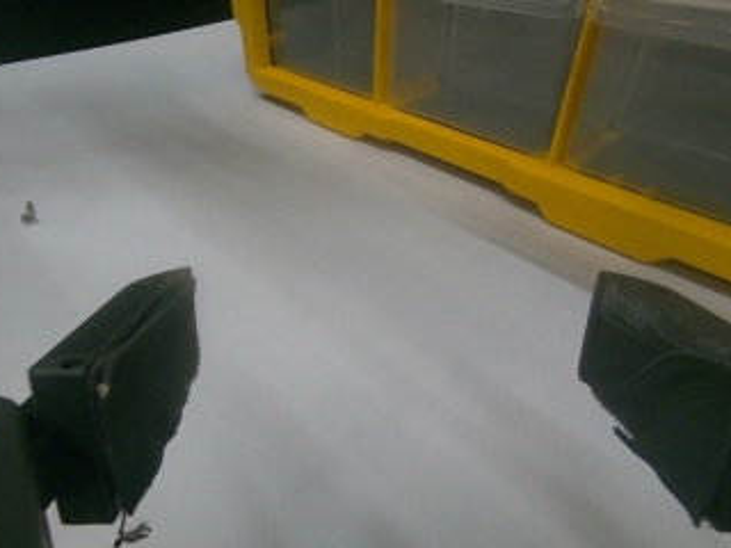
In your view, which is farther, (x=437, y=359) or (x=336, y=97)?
(x=336, y=97)

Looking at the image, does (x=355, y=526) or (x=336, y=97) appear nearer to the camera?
(x=355, y=526)

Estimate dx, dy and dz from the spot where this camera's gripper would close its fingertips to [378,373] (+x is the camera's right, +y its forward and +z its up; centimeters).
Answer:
(0.1, 6.9, -3.0)

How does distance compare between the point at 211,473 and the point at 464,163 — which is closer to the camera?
the point at 211,473

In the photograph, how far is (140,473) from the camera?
0.071 metres

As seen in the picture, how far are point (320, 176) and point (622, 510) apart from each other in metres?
0.223

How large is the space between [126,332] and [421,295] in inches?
6.15

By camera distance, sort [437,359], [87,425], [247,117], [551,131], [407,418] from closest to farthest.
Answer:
1. [87,425]
2. [407,418]
3. [437,359]
4. [551,131]
5. [247,117]

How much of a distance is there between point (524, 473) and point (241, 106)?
1.113 feet

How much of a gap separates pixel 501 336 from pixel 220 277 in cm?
12.4

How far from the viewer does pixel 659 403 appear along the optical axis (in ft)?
0.251

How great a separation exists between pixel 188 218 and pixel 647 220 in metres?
0.221

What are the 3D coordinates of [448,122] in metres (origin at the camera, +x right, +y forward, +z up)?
(0.048, 0.294, 0.089)

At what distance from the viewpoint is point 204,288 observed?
8.55 inches

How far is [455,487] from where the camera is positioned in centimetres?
14.8

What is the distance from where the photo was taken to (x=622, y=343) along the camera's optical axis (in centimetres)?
7.9

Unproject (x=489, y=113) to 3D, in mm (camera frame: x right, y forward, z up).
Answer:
(67, 272, 87)

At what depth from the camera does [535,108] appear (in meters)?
0.252

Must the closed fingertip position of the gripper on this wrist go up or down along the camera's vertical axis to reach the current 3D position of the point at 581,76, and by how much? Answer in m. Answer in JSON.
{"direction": "up", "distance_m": 0.095}

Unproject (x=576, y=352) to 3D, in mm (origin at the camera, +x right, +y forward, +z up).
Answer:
(79, 191, -30)

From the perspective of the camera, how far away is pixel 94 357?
64 mm

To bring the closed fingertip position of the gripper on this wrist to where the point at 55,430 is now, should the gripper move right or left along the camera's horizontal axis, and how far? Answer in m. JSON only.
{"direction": "left", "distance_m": 0.043}

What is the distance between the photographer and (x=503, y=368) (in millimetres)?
184

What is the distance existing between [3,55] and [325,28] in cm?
38.2

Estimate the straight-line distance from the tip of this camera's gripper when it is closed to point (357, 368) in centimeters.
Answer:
7.6

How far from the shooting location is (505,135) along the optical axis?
0.271 meters

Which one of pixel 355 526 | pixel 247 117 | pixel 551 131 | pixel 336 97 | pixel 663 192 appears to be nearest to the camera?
pixel 355 526
